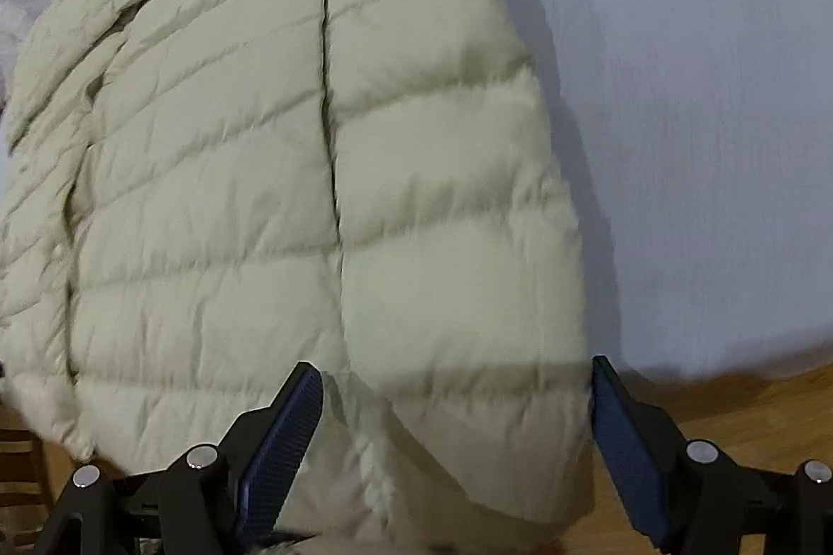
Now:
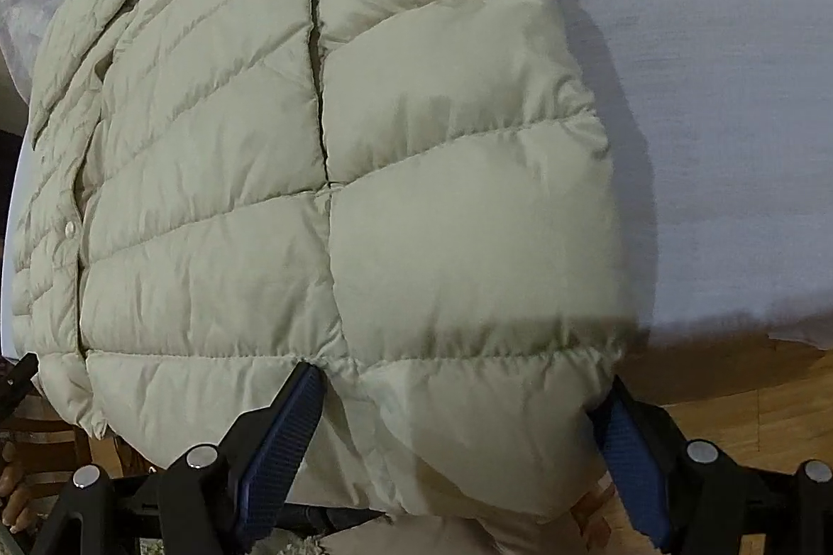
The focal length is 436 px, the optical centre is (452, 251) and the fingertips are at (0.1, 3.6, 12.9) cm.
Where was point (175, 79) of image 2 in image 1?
[178, 120]
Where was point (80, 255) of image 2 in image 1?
[70, 278]
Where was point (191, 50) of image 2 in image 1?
[195, 94]
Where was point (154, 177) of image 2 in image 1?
[158, 216]
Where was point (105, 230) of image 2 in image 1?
[100, 258]
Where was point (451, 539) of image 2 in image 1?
[415, 548]
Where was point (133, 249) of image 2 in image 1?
[135, 283]
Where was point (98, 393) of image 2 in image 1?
[90, 417]
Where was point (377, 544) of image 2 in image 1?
[345, 551]
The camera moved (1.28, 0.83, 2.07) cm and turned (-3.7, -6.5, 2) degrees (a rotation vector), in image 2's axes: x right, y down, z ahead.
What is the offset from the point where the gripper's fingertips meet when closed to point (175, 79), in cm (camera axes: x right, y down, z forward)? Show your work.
In image 1: (178, 120)
Lens distortion: too large to triangulate
Depth ≈ 14.5 cm
Right of the camera ≈ -11.6 cm
Down from the camera ≈ -7.2 cm
Offset = (right, down, depth) - fingertips = (-11.6, -7.2, 14.5) - (0.1, 3.6, 12.9) = (-11.7, -10.8, 1.6) cm
Between the fingers? no
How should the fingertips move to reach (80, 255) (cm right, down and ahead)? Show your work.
In image 1: (70, 278)
Lens distortion: large, but it mostly cancels out here
With the camera's turn undone = (70, 278) rotated by (3.7, 6.5, -2) degrees = (151, 260)
Parallax in x = 151 - 80 = 71 px
Pixels from centre = 151 - 452 = -301 px
Depth = (focal length · move right - pixels from centre · move ahead) / parallax = (436 · 1.28 - (-301) · 2.07) / 71 = (558.08 - (-623.07)) / 71 = 1181.15 / 71 = 16.6 cm
Right of the camera ≈ -19.5 cm
Down from the camera ≈ 0.2 cm
Offset = (right, down, depth) - fingertips = (-19.5, 0.2, 16.6) - (0.1, 3.6, 12.9) = (-19.6, -3.4, 3.7) cm
Between the fingers? no
